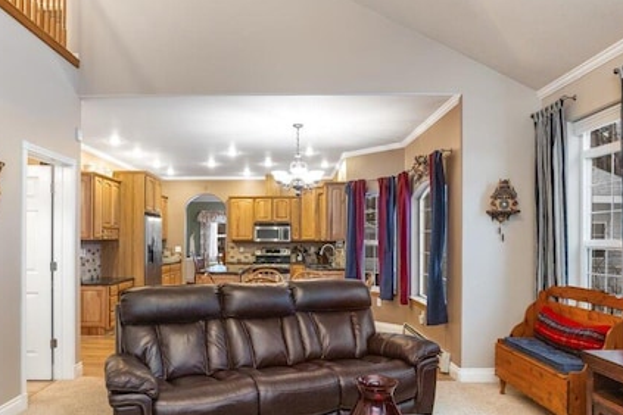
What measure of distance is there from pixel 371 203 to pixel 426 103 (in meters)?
2.50

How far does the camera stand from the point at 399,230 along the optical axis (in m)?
6.30

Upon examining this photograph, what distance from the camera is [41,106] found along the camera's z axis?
3.86 m

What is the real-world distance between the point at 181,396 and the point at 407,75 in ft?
11.6

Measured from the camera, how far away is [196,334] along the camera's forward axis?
318 centimetres

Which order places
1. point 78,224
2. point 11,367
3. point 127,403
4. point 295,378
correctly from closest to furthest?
1. point 127,403
2. point 295,378
3. point 11,367
4. point 78,224

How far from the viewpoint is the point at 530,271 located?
4.47 meters

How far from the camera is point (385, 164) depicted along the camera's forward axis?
277 inches

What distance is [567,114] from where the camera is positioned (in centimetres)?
414

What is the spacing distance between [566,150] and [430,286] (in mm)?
1786

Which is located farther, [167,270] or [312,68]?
[167,270]

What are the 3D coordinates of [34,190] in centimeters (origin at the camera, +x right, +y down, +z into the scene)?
(-269, -16, 431)

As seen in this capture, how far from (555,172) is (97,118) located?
191 inches

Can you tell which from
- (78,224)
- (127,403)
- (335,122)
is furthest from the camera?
(335,122)

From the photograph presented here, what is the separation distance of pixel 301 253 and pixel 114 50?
19.0 ft

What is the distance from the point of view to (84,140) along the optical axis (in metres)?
6.40

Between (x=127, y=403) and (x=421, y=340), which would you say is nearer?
(x=127, y=403)

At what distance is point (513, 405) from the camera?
377 cm

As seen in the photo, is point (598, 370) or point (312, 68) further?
point (312, 68)

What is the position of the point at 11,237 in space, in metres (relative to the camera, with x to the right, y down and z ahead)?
(-2.37, 0.24, 3.46)

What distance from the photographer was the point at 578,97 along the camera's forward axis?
4021 mm

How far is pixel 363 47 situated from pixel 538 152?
191 cm

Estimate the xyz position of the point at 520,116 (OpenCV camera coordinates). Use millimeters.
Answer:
(2004, -861, 4600)
